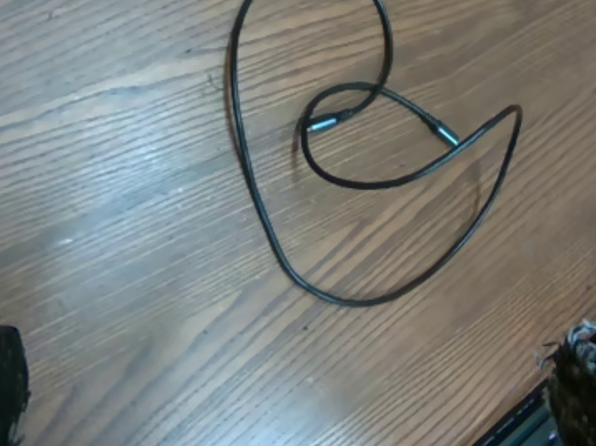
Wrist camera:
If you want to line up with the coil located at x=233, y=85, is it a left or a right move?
Left.
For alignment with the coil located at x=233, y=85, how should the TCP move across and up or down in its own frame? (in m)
0.044 m left; 0.043 m down.
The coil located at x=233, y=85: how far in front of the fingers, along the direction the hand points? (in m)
About 0.297 m.
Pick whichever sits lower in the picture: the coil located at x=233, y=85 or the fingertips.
The fingertips.
